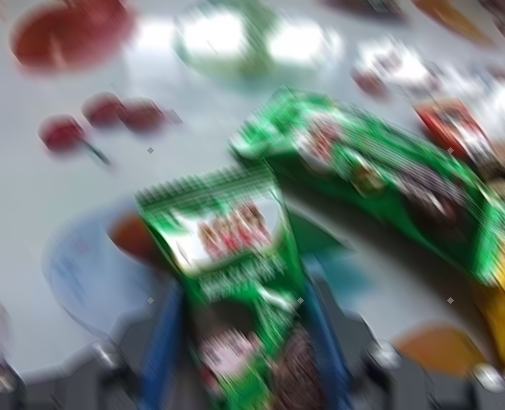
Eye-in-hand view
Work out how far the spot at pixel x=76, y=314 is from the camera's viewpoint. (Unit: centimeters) Around 12.1 centimeters.
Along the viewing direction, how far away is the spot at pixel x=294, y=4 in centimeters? It's about 23.8 centimeters away.
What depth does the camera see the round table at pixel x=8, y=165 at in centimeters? The camera is 14.8 centimeters from the round table at pixel x=8, y=165.
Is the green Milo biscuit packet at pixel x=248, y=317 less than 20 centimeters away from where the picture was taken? yes
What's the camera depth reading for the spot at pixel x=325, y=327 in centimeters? The spot at pixel x=325, y=327 sits about 9.1 centimeters away.
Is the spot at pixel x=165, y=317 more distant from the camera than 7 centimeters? yes
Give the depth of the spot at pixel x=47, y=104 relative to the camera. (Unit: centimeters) 16.9 centimeters or so.
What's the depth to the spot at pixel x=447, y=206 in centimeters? Depth: 13.7 centimeters.
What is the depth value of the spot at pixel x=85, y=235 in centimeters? I'd estimate 13.7 centimeters.
